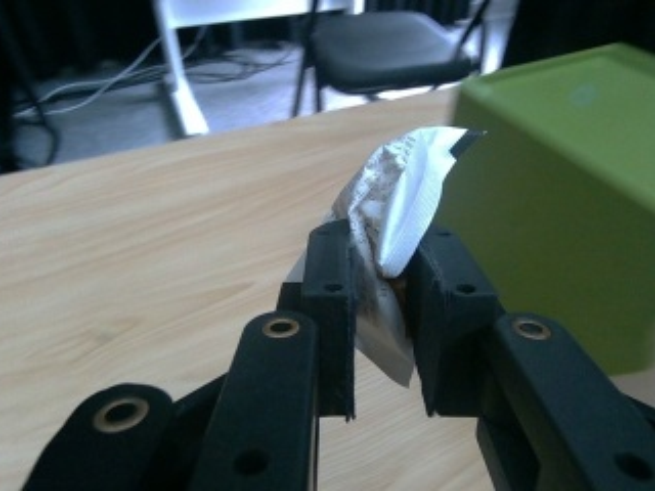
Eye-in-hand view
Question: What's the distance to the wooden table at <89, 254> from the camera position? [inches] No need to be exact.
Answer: 12 inches

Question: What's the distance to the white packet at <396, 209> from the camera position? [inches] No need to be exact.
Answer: 4 inches

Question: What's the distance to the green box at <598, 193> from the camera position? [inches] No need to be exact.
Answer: 7 inches

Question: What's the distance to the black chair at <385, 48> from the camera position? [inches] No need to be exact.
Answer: 40 inches

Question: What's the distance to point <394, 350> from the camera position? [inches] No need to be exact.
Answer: 4 inches

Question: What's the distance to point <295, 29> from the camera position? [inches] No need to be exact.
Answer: 82 inches

